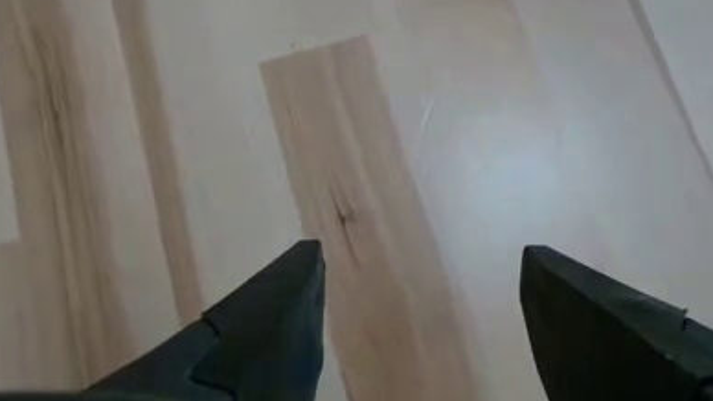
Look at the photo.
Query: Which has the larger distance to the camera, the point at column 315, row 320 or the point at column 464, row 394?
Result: The point at column 464, row 394
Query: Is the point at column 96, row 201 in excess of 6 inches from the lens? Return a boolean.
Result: True
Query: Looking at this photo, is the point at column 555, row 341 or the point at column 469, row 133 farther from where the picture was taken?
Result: The point at column 469, row 133
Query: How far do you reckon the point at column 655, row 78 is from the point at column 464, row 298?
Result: 3.9 inches
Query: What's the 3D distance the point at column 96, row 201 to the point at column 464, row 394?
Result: 5.1 inches
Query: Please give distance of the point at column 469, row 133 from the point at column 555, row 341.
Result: 4.5 inches
